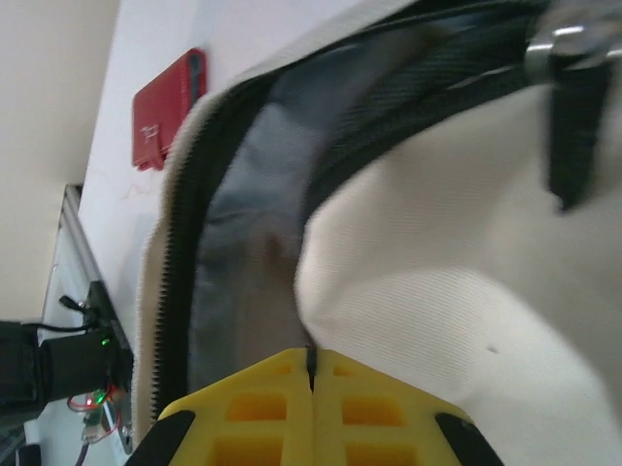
What's the additional depth of the spot at pixel column 126, row 25 compared with the spot at pixel column 425, row 327? Give it in mm.
Answer: 263 mm
Length of the straight line joining the spot at pixel column 126, row 25 and the spot at pixel column 450, row 215? Give it in mm.
Answer: 431 mm
Okay, the spot at pixel column 33, row 113 versus the spot at pixel column 450, row 215: which one's closer to the camera?
Answer: the spot at pixel column 450, row 215
At what distance from the camera does the spot at pixel column 212, row 416 appear? Give it in mm.
Answer: 62 mm
